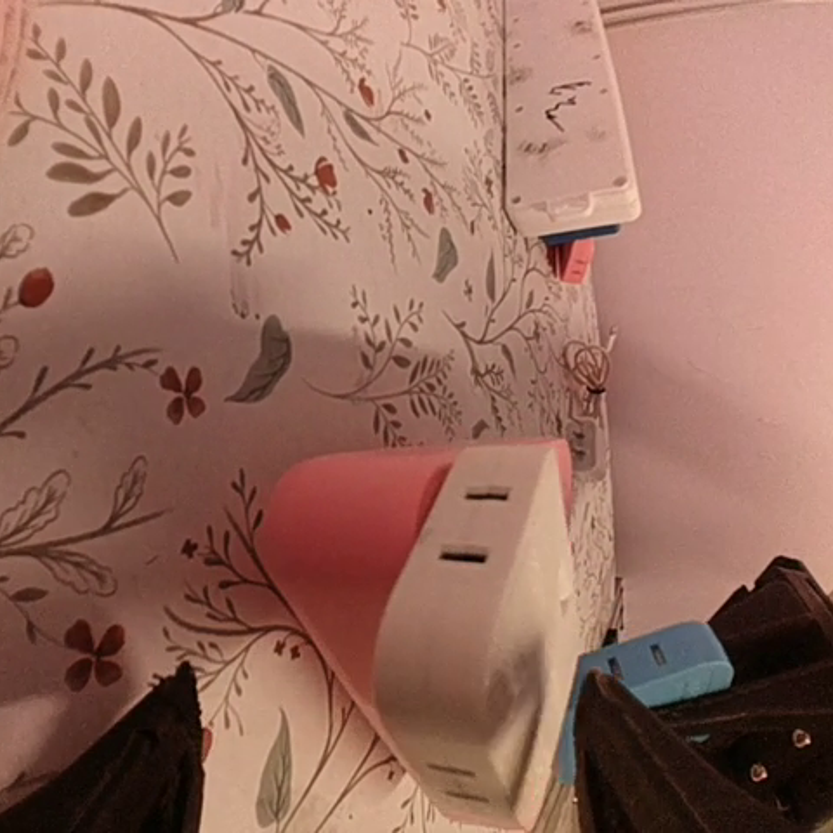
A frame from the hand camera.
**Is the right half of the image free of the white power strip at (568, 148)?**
No

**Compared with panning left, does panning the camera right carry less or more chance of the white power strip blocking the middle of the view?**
More

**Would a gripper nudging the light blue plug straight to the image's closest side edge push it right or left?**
Right

